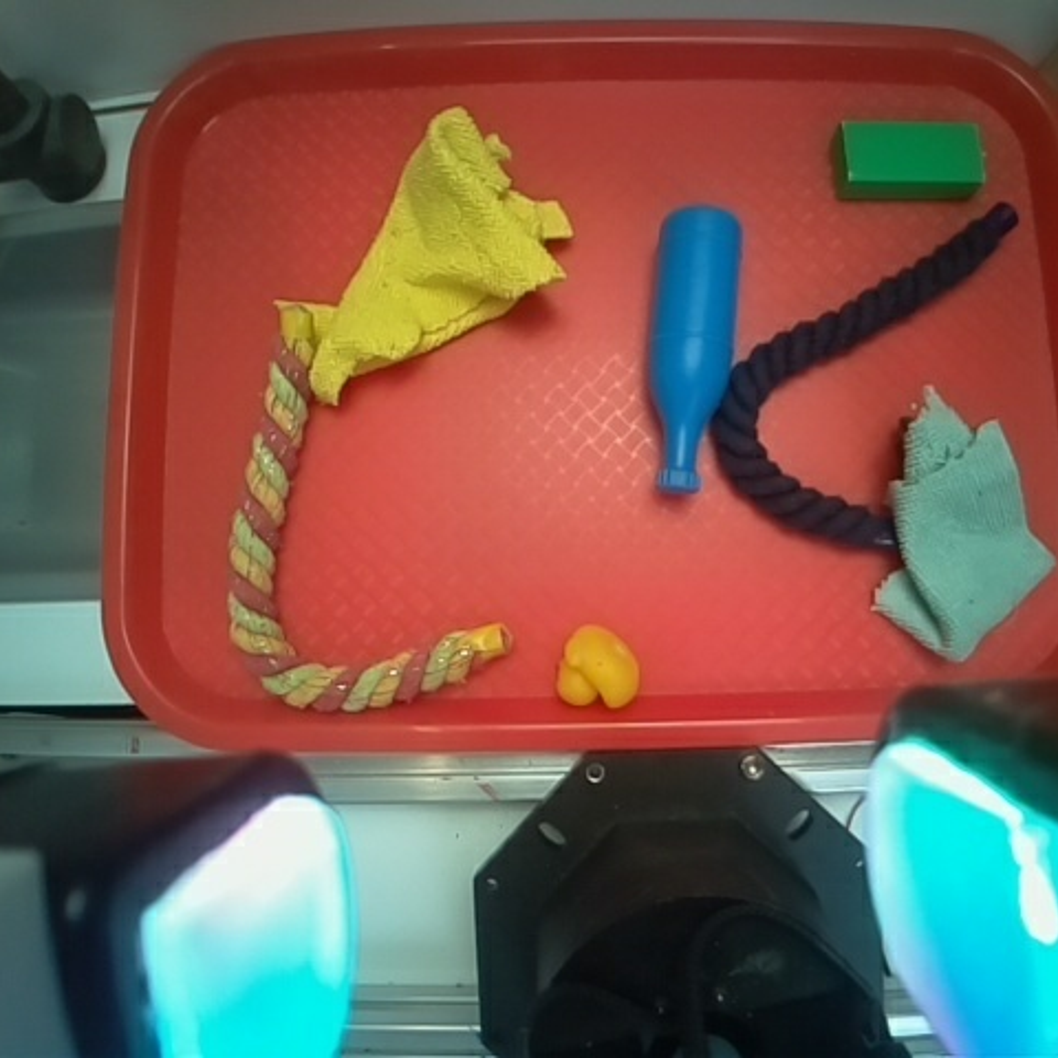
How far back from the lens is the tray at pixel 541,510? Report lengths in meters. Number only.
0.28
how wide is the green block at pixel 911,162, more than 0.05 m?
no
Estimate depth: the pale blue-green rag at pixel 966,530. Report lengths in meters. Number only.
0.27
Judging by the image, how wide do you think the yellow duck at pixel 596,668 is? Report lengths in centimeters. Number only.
3
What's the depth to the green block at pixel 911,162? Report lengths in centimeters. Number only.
28
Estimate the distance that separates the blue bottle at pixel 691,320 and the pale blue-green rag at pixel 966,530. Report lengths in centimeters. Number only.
13
